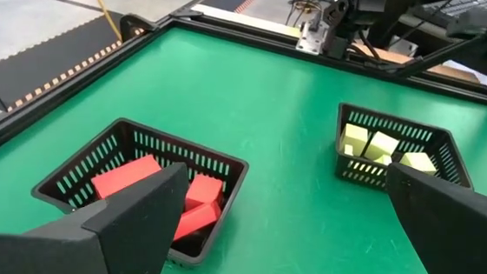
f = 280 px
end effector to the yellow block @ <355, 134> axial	11 inches
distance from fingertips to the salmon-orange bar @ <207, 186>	8 inches
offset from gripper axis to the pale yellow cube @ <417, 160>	Right: 8 inches and down: 4 inches
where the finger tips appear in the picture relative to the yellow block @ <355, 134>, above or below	Below
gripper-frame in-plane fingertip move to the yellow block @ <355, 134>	Right: 5 inches and down: 3 inches
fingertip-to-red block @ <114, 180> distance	9 inches
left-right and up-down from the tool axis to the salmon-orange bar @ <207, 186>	Left: 3 inches and down: 4 inches
